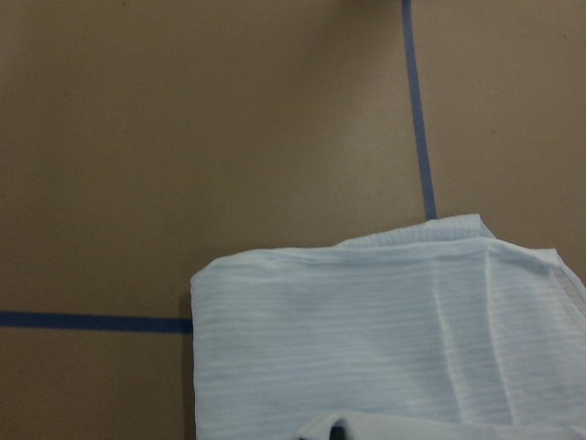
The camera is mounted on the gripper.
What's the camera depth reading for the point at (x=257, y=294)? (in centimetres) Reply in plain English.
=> Around 30.3 cm.
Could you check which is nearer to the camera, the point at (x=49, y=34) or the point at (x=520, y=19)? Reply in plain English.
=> The point at (x=49, y=34).
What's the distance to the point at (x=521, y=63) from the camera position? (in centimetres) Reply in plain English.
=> It's 44.1 cm away.
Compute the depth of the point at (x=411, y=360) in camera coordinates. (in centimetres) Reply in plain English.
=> 30.8 cm.
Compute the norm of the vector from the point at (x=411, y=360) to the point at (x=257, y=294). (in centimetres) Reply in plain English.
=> It comes to 12.1 cm.
